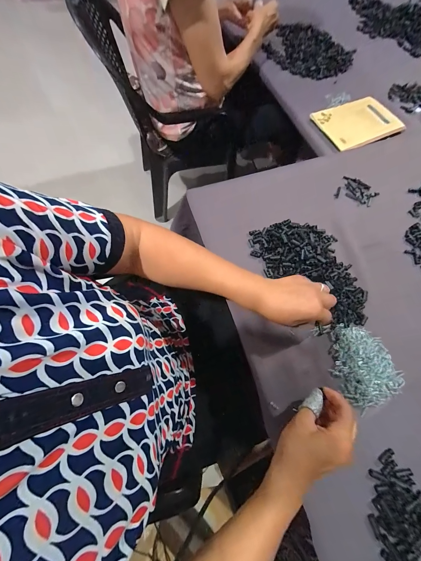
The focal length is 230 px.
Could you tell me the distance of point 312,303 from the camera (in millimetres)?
338

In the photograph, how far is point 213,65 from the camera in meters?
0.61

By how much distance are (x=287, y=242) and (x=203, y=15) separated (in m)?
0.50

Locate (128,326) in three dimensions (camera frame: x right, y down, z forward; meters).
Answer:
(-0.091, 0.052, 0.260)

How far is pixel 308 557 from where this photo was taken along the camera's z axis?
2.039 feet

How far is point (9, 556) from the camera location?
142 mm

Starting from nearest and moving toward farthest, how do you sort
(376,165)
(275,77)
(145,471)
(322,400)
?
(145,471), (322,400), (376,165), (275,77)

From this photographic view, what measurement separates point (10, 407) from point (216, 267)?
26.1 cm

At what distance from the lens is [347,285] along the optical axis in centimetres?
42.6

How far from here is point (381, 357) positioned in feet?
1.27

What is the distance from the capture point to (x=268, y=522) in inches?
10.29

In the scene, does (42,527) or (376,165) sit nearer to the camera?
(42,527)

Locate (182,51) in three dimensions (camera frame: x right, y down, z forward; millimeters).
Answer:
(-67, -549, 559)

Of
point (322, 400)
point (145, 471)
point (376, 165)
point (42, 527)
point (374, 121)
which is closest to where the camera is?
point (42, 527)

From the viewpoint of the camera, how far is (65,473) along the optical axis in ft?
0.60

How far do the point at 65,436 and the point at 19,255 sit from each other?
0.15 meters

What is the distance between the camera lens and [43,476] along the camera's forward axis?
169mm

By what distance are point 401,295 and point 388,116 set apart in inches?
20.43

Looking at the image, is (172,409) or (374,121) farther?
(374,121)

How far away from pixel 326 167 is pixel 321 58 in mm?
472

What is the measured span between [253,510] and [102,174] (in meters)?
1.36

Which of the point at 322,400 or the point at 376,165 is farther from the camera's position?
the point at 376,165

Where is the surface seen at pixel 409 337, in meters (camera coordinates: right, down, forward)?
(0.354, 0.101, 0.415)
